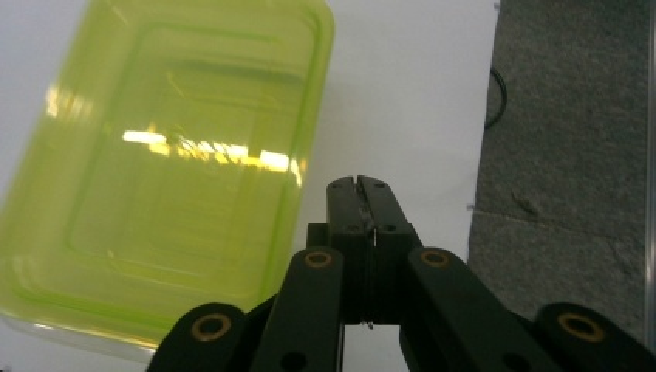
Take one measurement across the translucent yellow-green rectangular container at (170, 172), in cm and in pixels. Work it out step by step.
Real size ≈ 15.8 cm
Edge pixels: (35, 132), (302, 187)
Size in pixels = √((302 − 35)² + (187 − 132)²) = 273 px
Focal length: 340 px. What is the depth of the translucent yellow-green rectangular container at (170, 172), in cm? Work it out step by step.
Distance = focal length × real size ÷ size in pixels = 340 × 15.8 ÷ 273 = 19.7 cm
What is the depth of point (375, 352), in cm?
15.8
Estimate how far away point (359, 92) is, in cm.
19.2
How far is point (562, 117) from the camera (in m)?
0.82
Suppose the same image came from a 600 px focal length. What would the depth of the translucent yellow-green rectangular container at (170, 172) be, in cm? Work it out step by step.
Distance = focal length × real size ÷ size in pixels = 600 × 15.8 ÷ 273 = 34.7 cm
